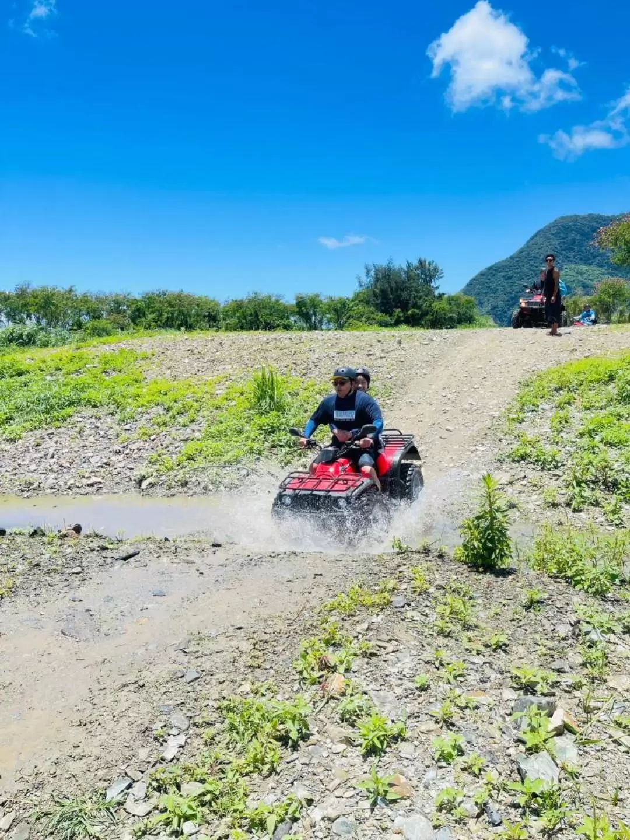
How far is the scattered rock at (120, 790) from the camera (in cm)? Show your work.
Endpoints: (129, 777), (106, 800)
True size ≈ 19.1 cm
Apparent size = √((129 - 106)² + (800 - 777)²) = 33 px
Focal length ≈ 630 px
Depth = focal length × true size / apparent size = 630 × 19.1 / 33 = 364.6 cm
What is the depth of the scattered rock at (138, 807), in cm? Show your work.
Endpoints: (123, 805), (153, 808)
True size ≈ 16.5 cm
Apparent size = √((153 - 123)² + (808 - 805)²) = 30 px
Depth = focal length × true size / apparent size = 630 × 16.5 / 30 = 346.5 cm
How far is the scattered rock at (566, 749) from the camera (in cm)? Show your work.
Endpoints: (565, 734), (565, 764)
True size ≈ 16.9 cm
Apparent size = 764 - 734 = 30 px
Depth = focal length × true size / apparent size = 630 × 16.9 / 30 = 354.9 cm
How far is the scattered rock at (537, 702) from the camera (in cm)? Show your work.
Endpoints: (513, 703), (556, 707)
True size ≈ 27.5 cm
Apparent size = √((556 - 513)² + (707 - 703)²) = 43 px
Depth = focal length × true size / apparent size = 630 × 27.5 / 43 = 402.9 cm
